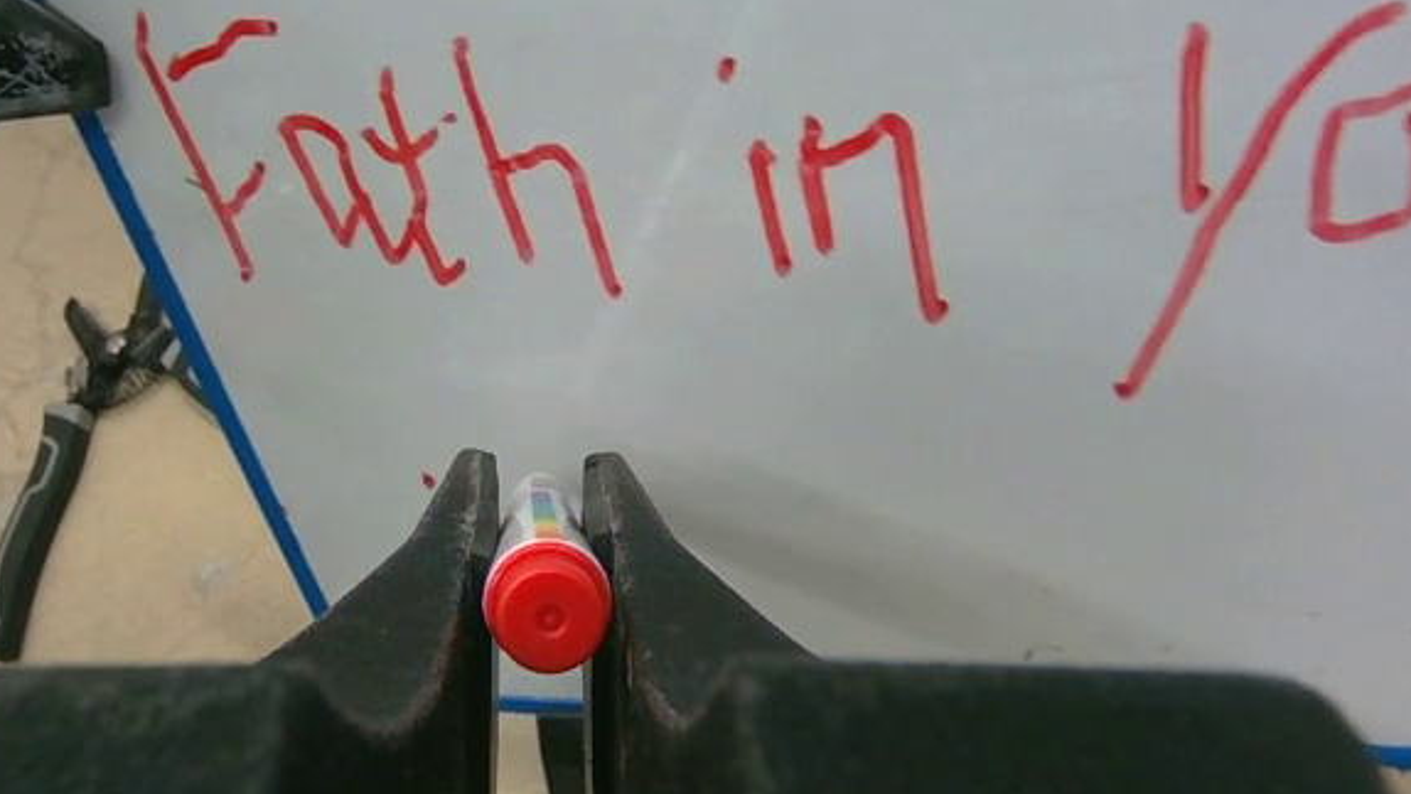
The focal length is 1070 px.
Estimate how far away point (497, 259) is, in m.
0.203
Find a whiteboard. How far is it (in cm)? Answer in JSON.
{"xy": [952, 114], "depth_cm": 16.6}
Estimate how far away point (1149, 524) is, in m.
0.196
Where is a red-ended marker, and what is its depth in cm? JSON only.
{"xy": [546, 581], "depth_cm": 9.3}
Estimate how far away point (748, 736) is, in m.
0.035
